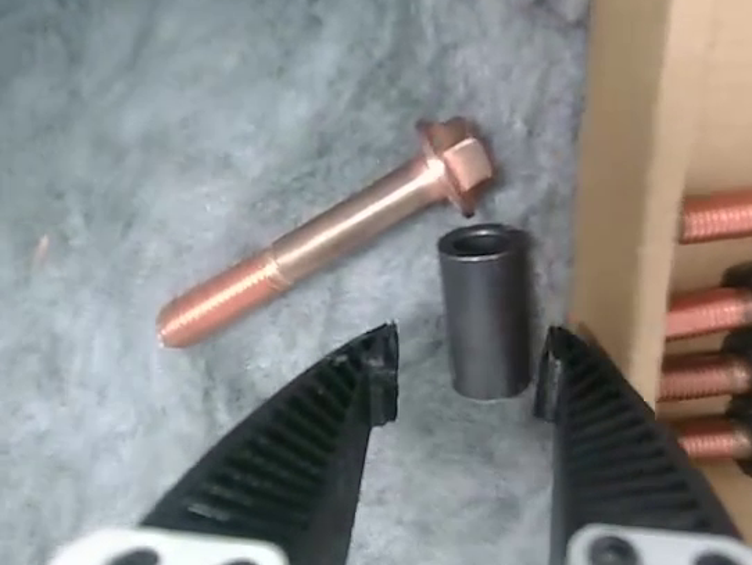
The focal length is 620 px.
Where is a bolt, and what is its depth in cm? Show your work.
Location: (326, 239)
Edge pixels: (213, 333), (483, 142)
Size in the image = sqrt((483 - 213)^2 + (333 - 142)^2) = 331 px
Actual size: about 6.7 cm
Distance = focal length * actual size / size in the image = 620 * 6.7 / 331 = 12.5 cm
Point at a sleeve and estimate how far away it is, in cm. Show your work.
Location: (486, 315)
Edge pixels: (482, 223), (495, 398)
Size in the image = sqrt((495 - 482)^2 + (398 - 223)^2) = 175 px
Actual size: about 3.6 cm
Distance = focal length * actual size / size in the image = 620 * 3.6 / 175 = 12.8 cm
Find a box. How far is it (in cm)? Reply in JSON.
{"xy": [625, 121], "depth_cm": 10.1}
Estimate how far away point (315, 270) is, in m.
0.124
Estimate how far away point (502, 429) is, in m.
0.150
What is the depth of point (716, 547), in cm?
7.4
